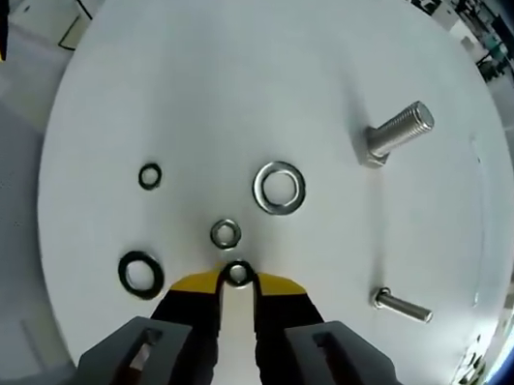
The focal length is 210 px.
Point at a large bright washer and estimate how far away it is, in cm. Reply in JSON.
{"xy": [281, 188], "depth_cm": 12.9}
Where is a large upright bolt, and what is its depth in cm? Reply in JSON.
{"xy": [394, 133], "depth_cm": 9.5}
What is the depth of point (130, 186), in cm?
13.2
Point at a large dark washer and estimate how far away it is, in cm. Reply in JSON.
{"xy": [141, 275], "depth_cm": 12.0}
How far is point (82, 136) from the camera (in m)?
0.141
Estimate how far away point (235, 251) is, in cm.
12.3
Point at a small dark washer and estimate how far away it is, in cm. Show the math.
Position in the image: (148, 176)
Opposite edges: (150, 162), (150, 190)
Size in the image = 190 - 162 = 28 px
Physical size ≈ 1.9 cm
Distance = focal length * physical size / size in the image = 210 * 1.9 / 28 = 14.2 cm
